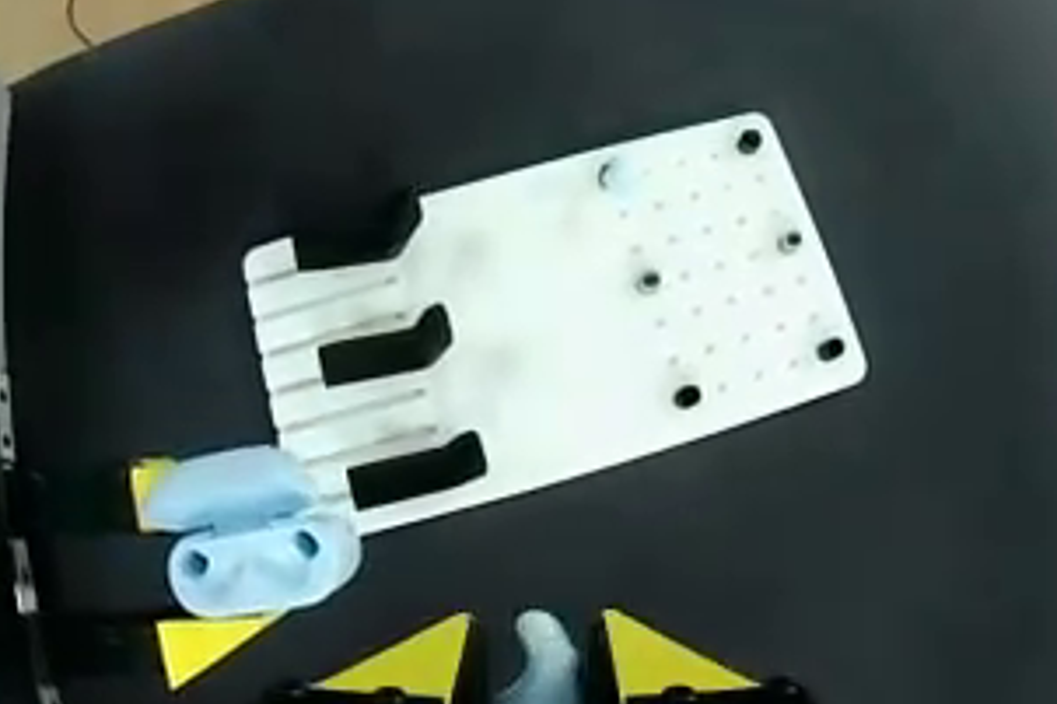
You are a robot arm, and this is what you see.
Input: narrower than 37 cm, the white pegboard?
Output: yep
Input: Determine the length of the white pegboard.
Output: 29.5 cm
